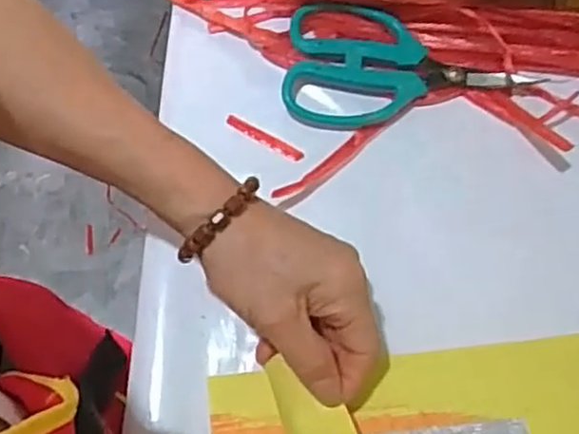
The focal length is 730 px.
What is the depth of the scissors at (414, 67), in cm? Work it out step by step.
Opposite edges: (294, 47), (548, 79)
Actual size across the line of sight ≈ 15.5 cm
Size in the image = sqrt((548 - 294)^2 + (79 - 47)^2) = 256 px
Depth = focal length * actual size / size in the image = 730 * 15.5 / 256 = 44.2 cm
